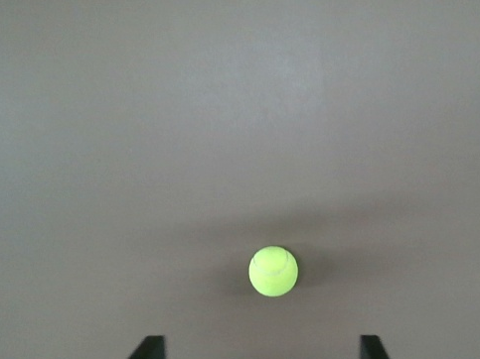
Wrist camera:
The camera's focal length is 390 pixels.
I'm about to grab the yellow-green tennis ball. How wide is it?
(a) 9.4 cm (b) 6.3 cm
Answer: (b) 6.3 cm
What's the z-distance of the yellow-green tennis ball from the camera?
(a) 12.0 cm (b) 5.9 cm (c) 24.3 cm (d) 49.2 cm
Answer: (d) 49.2 cm
